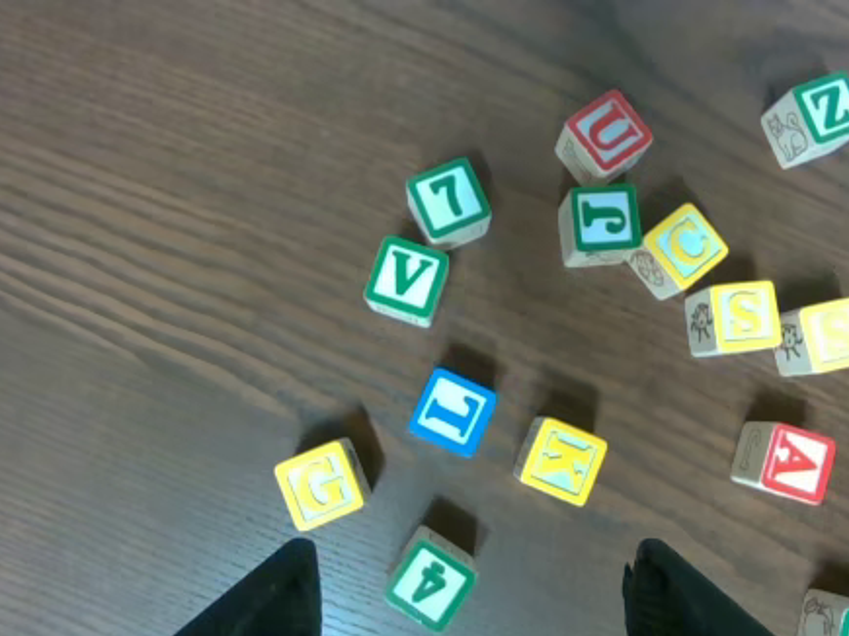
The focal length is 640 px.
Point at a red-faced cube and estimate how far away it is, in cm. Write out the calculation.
Position in the image: (783, 459)
Edges: (775, 492), (793, 428)
Apparent size = sqrt((793 - 775)^2 + (492 - 428)^2) = 66 px
Actual size: about 2.9 cm
Distance = focal length * actual size / apparent size = 640 * 2.9 / 66 = 28.1 cm
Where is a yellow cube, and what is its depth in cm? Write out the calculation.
Position in the image: (323, 484)
Edges: (286, 499), (360, 469)
Apparent size = sqrt((360 - 286)^2 + (499 - 469)^2) = 80 px
Actual size: about 3.3 cm
Distance = focal length * actual size / apparent size = 640 * 3.3 / 80 = 26.4 cm
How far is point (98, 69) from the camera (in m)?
0.31
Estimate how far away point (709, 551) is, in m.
0.30
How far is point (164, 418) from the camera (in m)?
0.29
